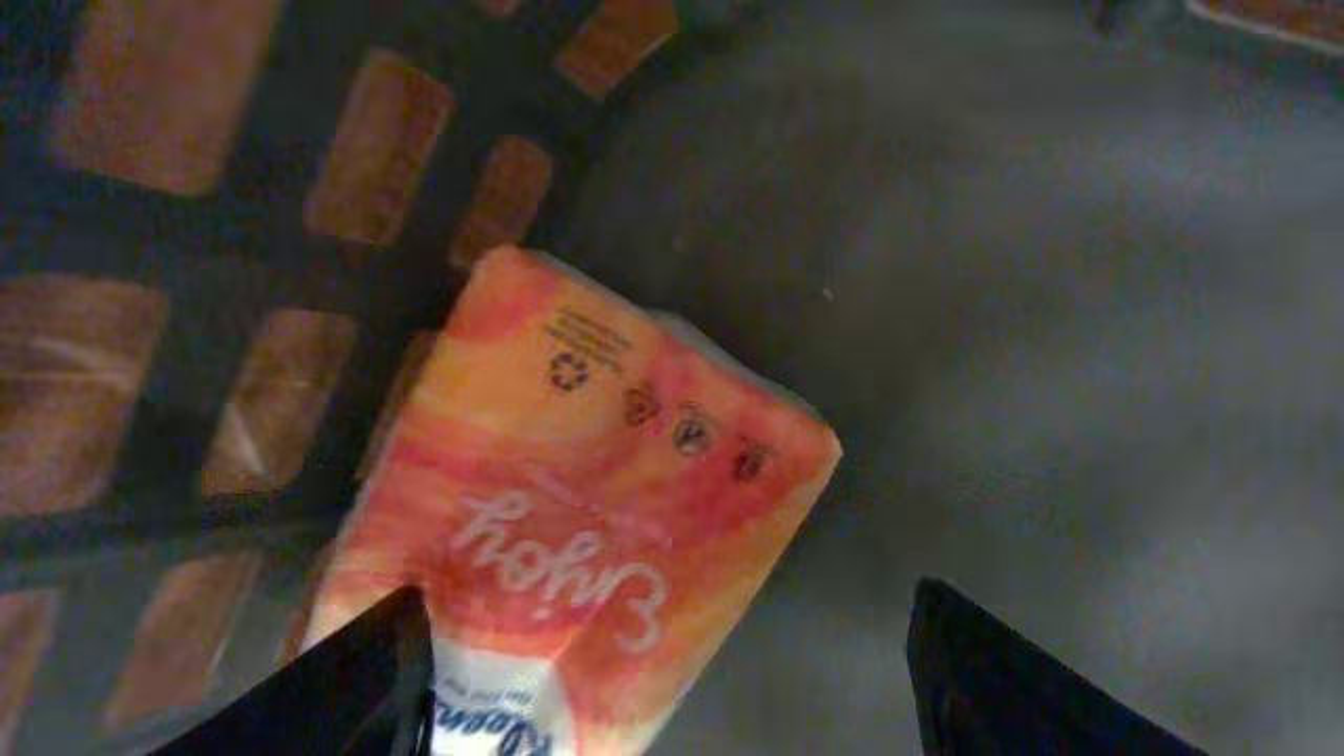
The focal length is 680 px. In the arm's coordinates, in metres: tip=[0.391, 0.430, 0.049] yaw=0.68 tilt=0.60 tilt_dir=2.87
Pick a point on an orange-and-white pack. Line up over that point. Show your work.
Orange-and-white pack: pixel (589, 484)
Going straight down, the gripper lands at: (669, 620)
Gap right in the image: about -0.007 m
Gap up in the image: about 0.020 m
Image right, in the arm's axes = (cos(yaw), sin(yaw)) = (cos(0.68), sin(0.68)) = (0.778, 0.629)
Image up, in the arm's axes = (-sin(yaw), cos(yaw)) = (-0.629, 0.778)
Move = gap right * image right + gap up * image up = -0.007 * (0.778, 0.629) + 0.020 * (-0.629, 0.778) = (-0.018, 0.011) m
Target = tip + move = (0.391, 0.430) + (-0.018, 0.011) = (0.373, 0.441) m
Length of the move = sqrt((-0.018)^2 + 0.011^2) = 0.021 m
Lined up already (within 0.02 m)? 0.021 >= 0.02, so no
